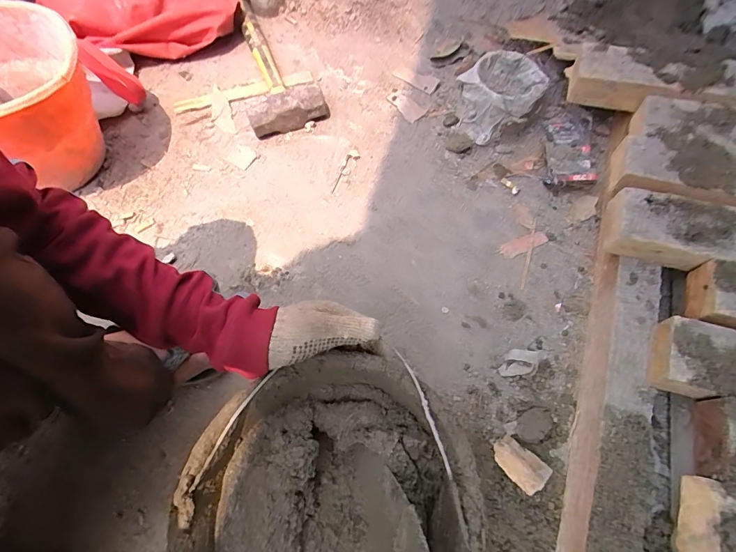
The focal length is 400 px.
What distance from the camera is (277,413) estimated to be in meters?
0.372

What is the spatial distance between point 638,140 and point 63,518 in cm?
82.1

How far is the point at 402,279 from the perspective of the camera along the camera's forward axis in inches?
21.72

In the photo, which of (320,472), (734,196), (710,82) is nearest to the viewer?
(320,472)

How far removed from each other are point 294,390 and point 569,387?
0.335 meters

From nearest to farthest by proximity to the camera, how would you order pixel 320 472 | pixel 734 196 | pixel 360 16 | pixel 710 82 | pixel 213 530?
pixel 213 530 < pixel 320 472 < pixel 734 196 < pixel 710 82 < pixel 360 16

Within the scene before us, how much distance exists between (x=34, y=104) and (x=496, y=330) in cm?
63.0

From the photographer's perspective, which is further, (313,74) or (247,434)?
(313,74)

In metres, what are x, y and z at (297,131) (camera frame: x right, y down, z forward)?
(-0.115, -0.234, 0.651)

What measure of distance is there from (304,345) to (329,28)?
2.210 ft

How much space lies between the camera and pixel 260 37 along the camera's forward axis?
71.4 cm

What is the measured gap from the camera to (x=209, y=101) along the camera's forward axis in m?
0.683

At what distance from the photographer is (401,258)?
566mm

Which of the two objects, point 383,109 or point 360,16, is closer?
point 383,109

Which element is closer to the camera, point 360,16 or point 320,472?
point 320,472

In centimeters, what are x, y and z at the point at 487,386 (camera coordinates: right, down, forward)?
(14.6, 13.5, 49.1)

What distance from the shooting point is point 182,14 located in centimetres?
68.8

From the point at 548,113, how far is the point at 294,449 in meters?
0.659

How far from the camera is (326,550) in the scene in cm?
34.4

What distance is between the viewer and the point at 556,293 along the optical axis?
1.752 feet

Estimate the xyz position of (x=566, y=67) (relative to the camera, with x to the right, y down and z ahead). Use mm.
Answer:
(317, -332, 642)

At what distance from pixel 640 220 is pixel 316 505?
1.500ft

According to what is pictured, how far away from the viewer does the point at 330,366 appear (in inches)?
14.15
